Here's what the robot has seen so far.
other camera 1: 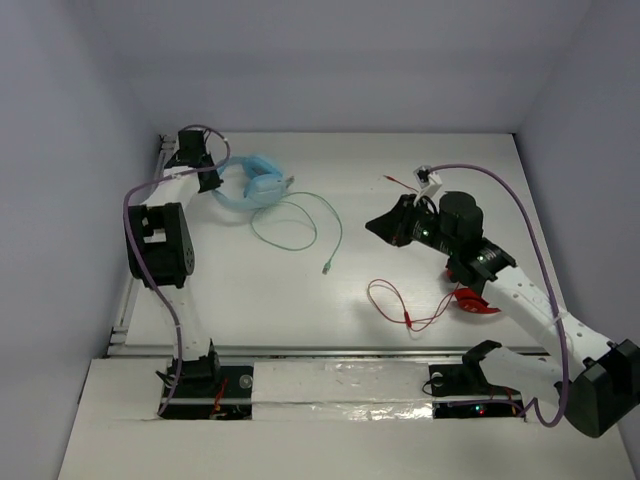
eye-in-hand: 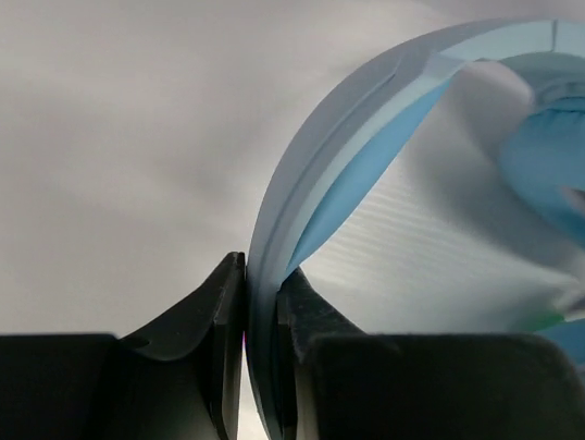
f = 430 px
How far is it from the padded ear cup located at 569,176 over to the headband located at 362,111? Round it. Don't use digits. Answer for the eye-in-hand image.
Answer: Nine centimetres
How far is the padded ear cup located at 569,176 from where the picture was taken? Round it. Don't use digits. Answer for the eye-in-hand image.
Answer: Fifteen centimetres
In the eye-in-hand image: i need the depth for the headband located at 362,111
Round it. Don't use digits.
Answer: Eleven centimetres
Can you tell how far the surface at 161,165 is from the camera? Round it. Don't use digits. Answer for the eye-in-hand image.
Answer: Nineteen centimetres
